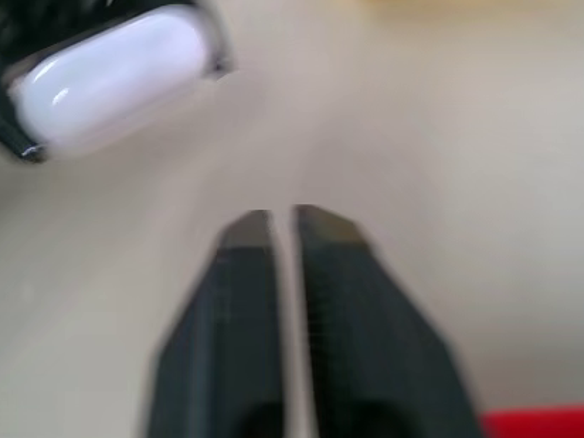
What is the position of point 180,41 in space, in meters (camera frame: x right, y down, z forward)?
(-0.033, -0.053, 0.163)

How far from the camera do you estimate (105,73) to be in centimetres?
15.4

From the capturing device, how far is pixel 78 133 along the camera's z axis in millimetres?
158

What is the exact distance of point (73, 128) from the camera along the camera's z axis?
0.156m

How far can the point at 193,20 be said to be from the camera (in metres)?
0.168

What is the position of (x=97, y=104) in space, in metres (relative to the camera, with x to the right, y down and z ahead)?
(-0.056, -0.033, 0.155)

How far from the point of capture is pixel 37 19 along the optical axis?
0.665 feet

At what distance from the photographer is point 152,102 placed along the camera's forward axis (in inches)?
6.56

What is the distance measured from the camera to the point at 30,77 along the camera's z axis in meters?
0.152

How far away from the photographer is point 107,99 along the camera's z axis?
15.6 cm

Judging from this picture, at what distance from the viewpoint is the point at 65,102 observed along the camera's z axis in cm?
15.1
